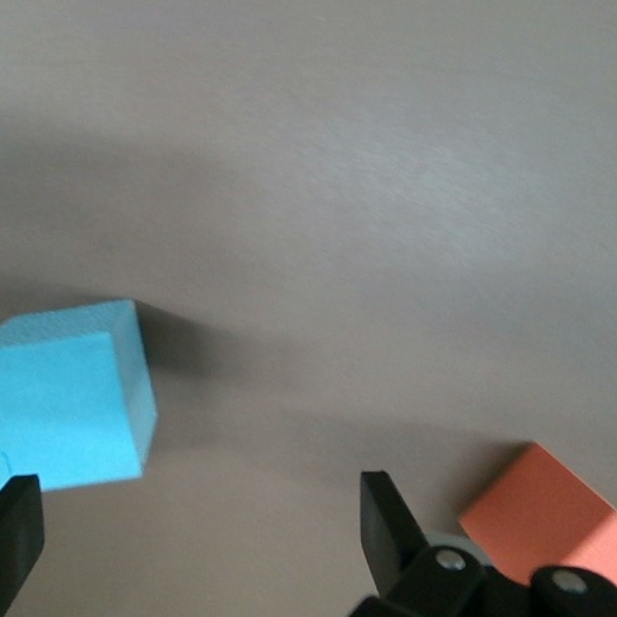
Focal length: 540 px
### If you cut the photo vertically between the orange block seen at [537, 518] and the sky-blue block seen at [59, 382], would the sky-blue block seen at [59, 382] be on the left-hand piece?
yes

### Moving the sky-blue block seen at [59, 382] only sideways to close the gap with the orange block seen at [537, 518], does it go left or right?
right

